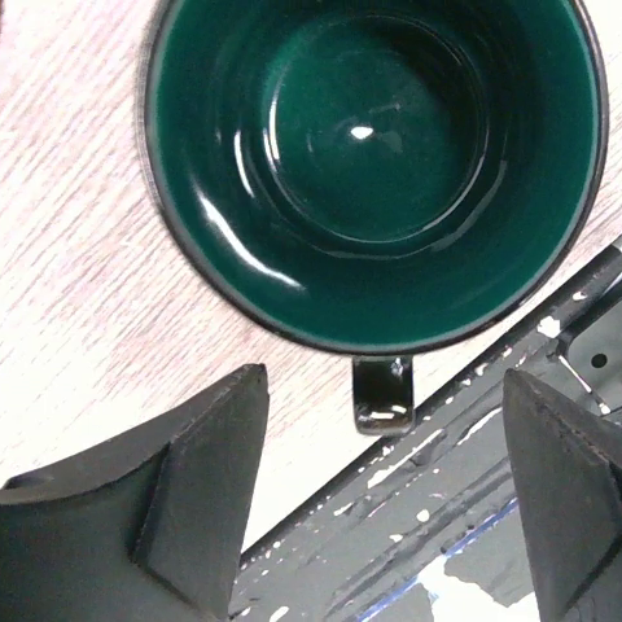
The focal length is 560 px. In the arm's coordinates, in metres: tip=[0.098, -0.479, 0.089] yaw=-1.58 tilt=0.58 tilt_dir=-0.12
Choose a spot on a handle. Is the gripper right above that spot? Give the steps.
Handle: at (382, 391)
Where the gripper would land: (383, 381)
Offset right in the image ~ -0.001 m
Offset up in the image ~ 0.003 m
Image right, in the arm's axes = (cos(yaw), sin(yaw)) = (cos(-1.58), sin(-1.58)) = (-0.009, -1.000)
Image up, in the arm's axes = (-sin(yaw), cos(yaw)) = (1.000, -0.009)
Move = offset right * image right + offset up * image up = -0.001 * (-0.009, -1.000) + 0.003 * (1.000, -0.009) = (0.003, 0.001) m
Goal = tip + move = (0.098, -0.479) + (0.003, 0.001) = (0.101, -0.478) m
Distance to move = sqrt(0.003**2 + 0.001**2) = 0.003 m
Lined up (within 0.02 m)? 0.003 < 0.02, so yes
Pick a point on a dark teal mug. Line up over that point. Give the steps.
Dark teal mug: at (375, 130)
Where the gripper would land: (383, 381)
Offset right in the image ~ 0.000 m
Offset up in the image ~ 0.065 m
Image right, in the arm's axes = (cos(yaw), sin(yaw)) = (cos(-1.58), sin(-1.58)) = (-0.009, -1.000)
Image up, in the arm's axes = (-sin(yaw), cos(yaw)) = (1.000, -0.009)
Move = offset right * image right + offset up * image up = 0.000 * (-0.009, -1.000) + 0.065 * (1.000, -0.009) = (0.065, -0.001) m
Goal = tip + move = (0.098, -0.479) + (0.065, -0.001) = (0.163, -0.480) m
Distance to move = sqrt(0.065**2 + (-0.001)**2) = 0.065 m
Lined up before the move (within 0.02 m)? 0.065 >= 0.02, so no
